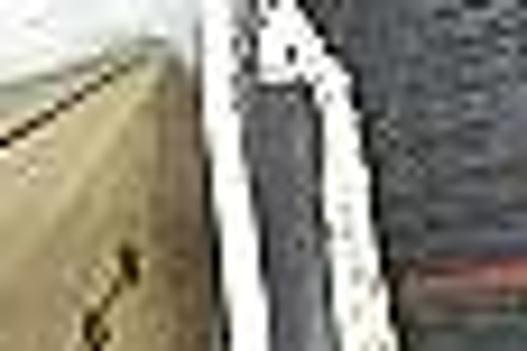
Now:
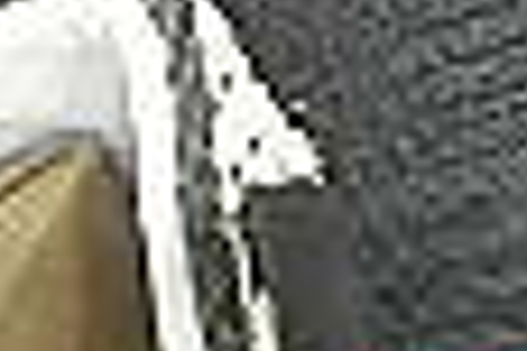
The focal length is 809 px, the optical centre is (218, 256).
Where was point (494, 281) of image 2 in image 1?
[486, 192]
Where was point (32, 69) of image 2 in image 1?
out of view
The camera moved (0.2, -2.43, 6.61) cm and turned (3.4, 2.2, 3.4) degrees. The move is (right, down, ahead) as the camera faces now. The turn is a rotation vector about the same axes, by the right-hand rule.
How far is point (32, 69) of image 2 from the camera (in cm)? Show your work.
In image 1: out of view, so can't triangulate
Depth ≈ 20.4 cm
